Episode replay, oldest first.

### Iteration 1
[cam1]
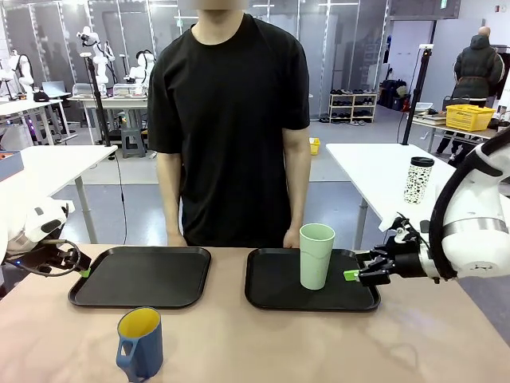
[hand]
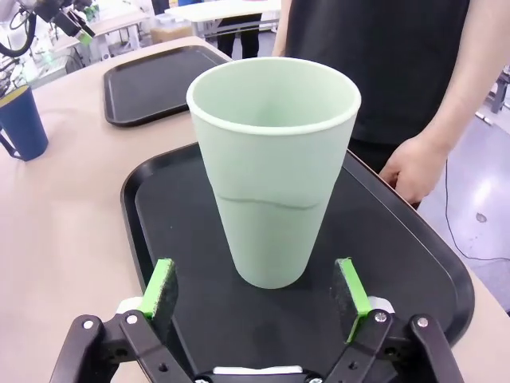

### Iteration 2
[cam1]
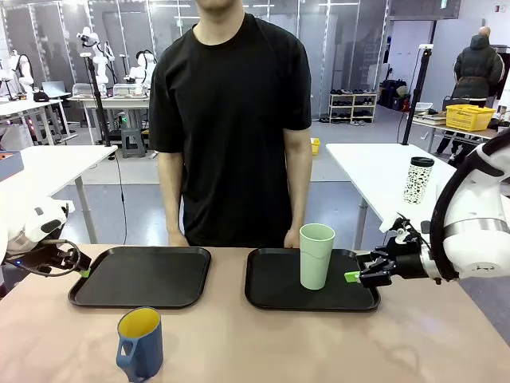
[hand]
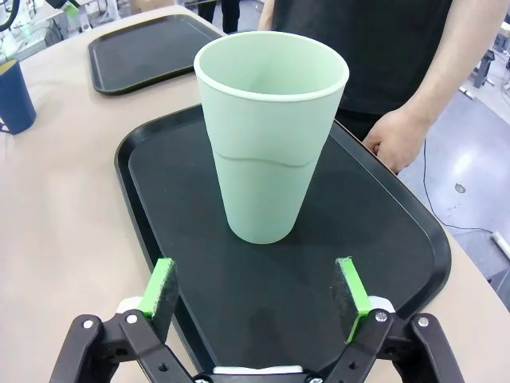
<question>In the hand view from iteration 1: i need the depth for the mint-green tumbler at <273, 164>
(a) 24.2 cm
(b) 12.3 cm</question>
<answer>(b)</answer>
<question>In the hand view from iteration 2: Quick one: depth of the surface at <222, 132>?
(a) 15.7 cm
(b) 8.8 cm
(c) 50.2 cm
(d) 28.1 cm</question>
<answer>(a)</answer>
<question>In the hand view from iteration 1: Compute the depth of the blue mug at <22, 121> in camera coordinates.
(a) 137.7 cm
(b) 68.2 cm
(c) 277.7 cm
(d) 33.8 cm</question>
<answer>(d)</answer>
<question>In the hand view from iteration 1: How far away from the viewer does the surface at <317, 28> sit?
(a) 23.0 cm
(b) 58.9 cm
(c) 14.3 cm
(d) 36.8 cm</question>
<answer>(d)</answer>
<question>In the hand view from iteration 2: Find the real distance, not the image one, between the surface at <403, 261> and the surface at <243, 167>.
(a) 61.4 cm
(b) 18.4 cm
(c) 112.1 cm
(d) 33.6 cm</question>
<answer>(b)</answer>
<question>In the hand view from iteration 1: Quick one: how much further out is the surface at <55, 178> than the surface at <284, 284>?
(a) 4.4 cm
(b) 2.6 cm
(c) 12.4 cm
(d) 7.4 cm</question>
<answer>(c)</answer>
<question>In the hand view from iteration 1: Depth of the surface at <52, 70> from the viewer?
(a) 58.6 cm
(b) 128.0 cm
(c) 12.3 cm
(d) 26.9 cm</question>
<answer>(b)</answer>
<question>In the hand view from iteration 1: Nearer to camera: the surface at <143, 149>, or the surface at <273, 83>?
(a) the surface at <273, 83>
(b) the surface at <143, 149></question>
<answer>(a)</answer>
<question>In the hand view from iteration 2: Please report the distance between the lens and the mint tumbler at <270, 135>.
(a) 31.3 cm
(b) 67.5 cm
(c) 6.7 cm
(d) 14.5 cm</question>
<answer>(d)</answer>
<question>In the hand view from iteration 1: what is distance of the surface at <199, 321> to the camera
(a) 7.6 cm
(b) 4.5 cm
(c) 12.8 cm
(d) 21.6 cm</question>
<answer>(d)</answer>
